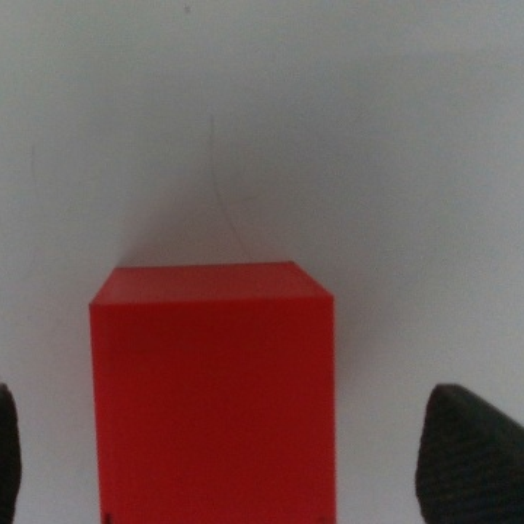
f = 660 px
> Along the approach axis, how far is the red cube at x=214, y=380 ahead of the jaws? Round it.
~2cm.
